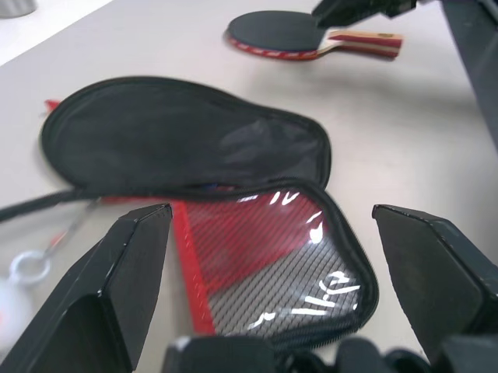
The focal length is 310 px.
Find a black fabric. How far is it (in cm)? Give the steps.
Location: (145, 132)
Edge pixels: (42, 133), (325, 133)
Size in pixels = 325 - 42 = 283 px
True size ≈ 26.4 cm
Depth = focal length * true size / size in pixels = 310 * 26.4 / 283 = 28.9 cm
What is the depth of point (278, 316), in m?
0.18
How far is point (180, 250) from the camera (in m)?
0.20
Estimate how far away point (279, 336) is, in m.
0.17
